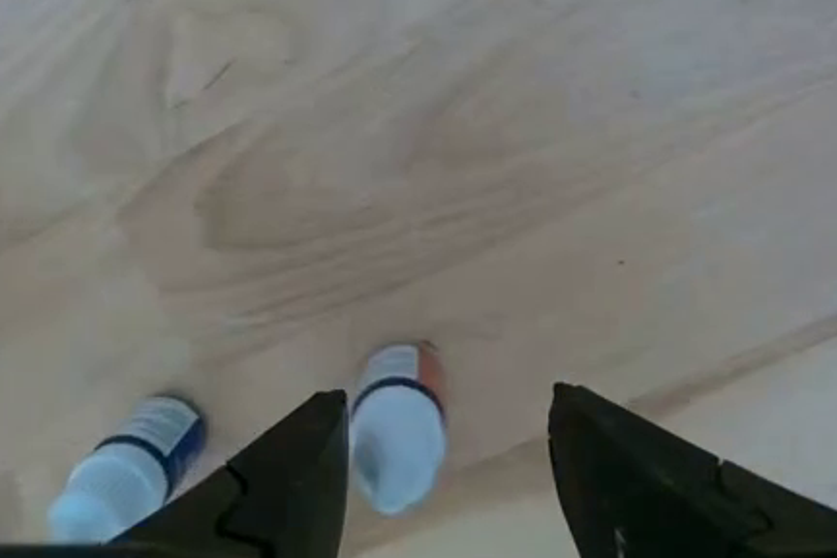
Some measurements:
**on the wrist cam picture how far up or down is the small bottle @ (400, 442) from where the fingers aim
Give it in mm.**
7 down

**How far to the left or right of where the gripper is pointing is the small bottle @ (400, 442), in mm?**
7 to the left

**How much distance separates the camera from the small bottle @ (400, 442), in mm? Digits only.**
110

